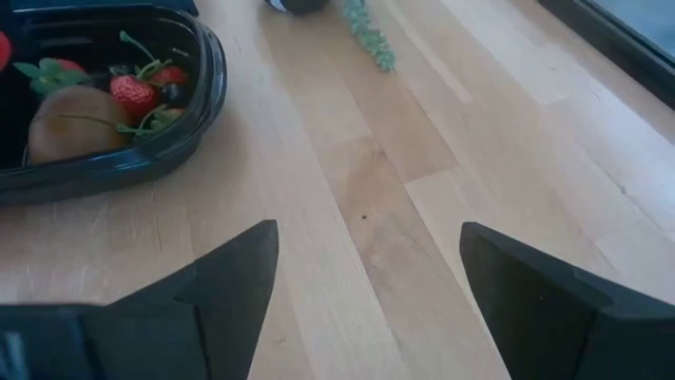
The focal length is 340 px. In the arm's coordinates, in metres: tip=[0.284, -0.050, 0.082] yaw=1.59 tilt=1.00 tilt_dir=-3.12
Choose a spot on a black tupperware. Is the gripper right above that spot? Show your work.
Black tupperware: at (71, 33)
Where the gripper would land: (355, 327)
Error right in the picture ≈ -0.208 m
Error up in the picture ≈ 0.192 m
Picture right, in the arm's axes = (cos(yaw), sin(yaw)) = (cos(1.59), sin(1.59)) = (-0.019, 1.000)
Picture up, in the arm's axes = (-sin(yaw), cos(yaw)) = (-1.000, -0.019)
Move = error right × picture right + error up × picture up = -0.208 × (-0.019, 1.000) + 0.192 × (-1.000, -0.019) = (-0.188, -0.212) m
Goal = tip + move = (0.284, -0.050) + (-0.188, -0.212) = (0.096, -0.262) m
Distance to move = √((-0.188)² + (-0.212)²) = 0.283 m
Lined up (within 0.02 m)? 0.283 ≥ 0.02, so no
